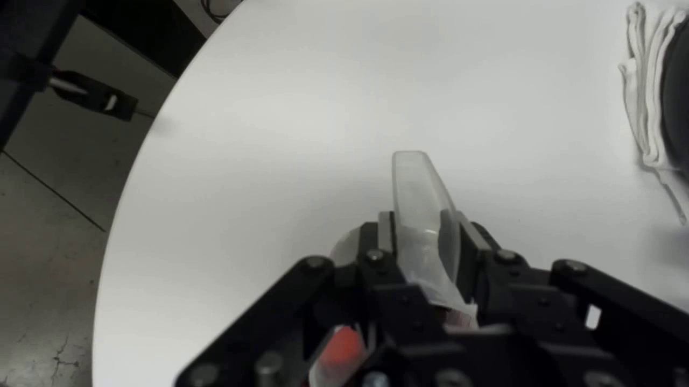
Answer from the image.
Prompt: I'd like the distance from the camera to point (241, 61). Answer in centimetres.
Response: 34.9

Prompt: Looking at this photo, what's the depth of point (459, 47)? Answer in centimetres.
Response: 35.2

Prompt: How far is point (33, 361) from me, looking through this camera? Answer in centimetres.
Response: 121.2

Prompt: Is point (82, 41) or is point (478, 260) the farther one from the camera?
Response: point (82, 41)

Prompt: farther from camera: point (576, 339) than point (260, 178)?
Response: no

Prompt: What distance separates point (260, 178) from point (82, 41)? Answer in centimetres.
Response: 118.2

